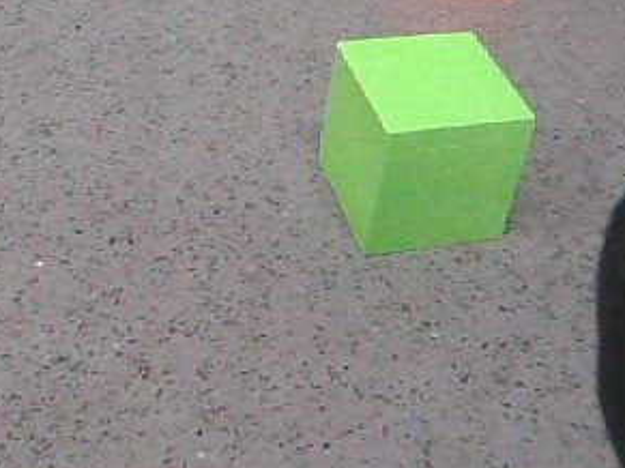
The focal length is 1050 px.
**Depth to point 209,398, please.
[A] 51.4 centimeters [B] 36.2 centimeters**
[B]

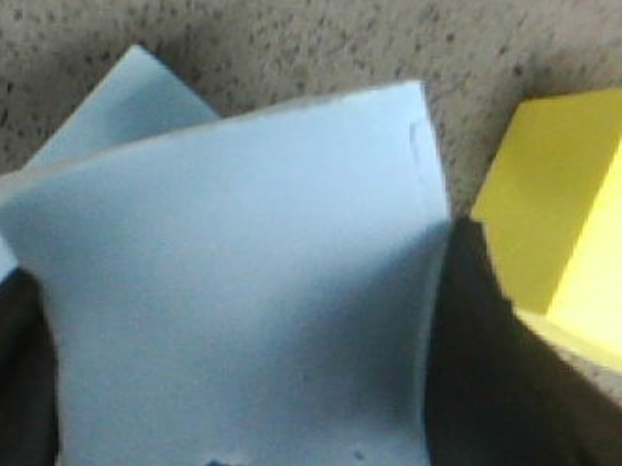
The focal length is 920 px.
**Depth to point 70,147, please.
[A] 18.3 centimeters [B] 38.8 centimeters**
[A]

